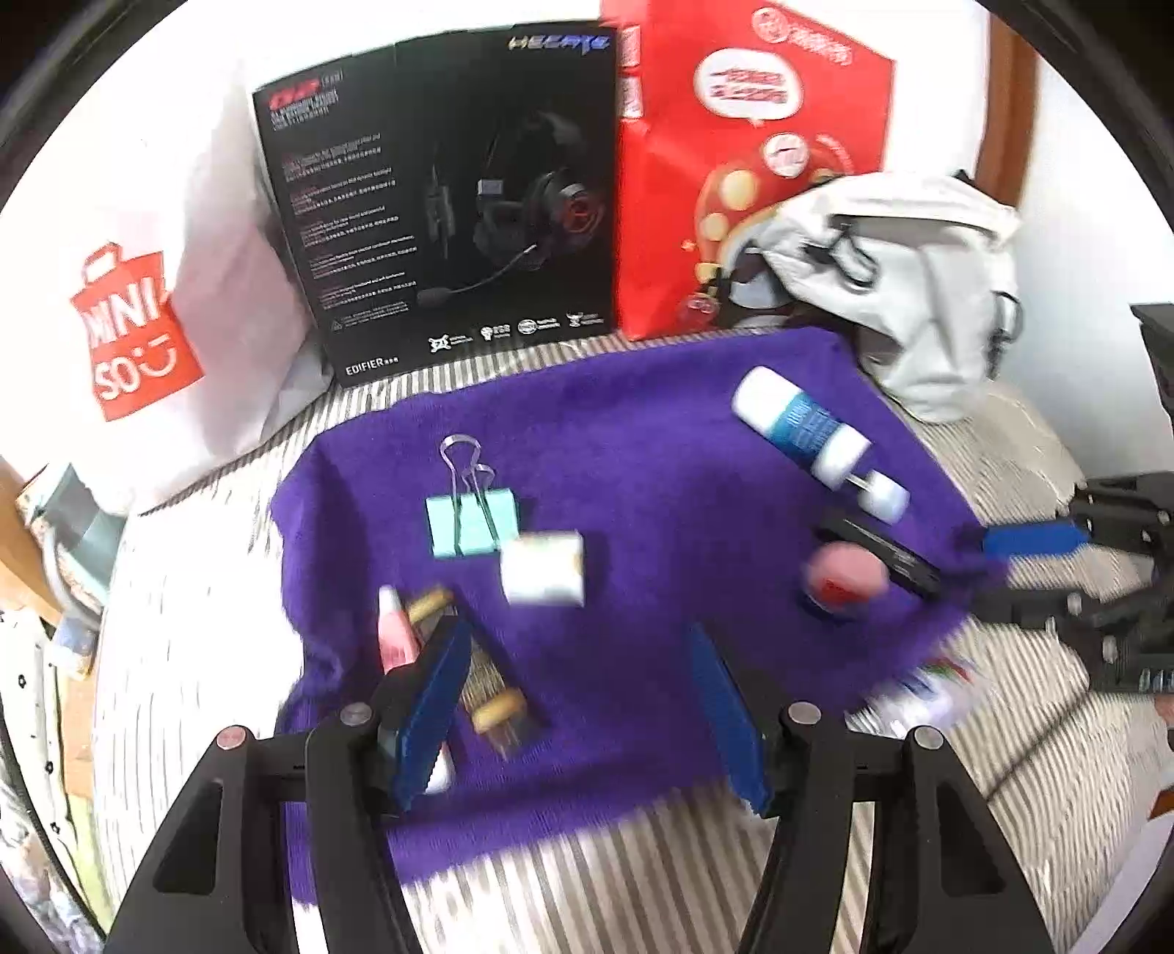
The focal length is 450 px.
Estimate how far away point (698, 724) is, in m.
0.162
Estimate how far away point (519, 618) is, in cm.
19.1
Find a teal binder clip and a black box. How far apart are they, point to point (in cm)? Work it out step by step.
Teal binder clip: pixel (475, 521), depth ≈ 20.5 cm
Black box: pixel (442, 177), depth ≈ 20.1 cm
Difference across the image ≈ 20.1 cm
Depth difference = 20.5 - 20.1 = 0.4 cm
Total distance = √(difference across the image² + depth difference²) = √(20.1² + 0.4²) = 20.1 cm
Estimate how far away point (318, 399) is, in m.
0.295
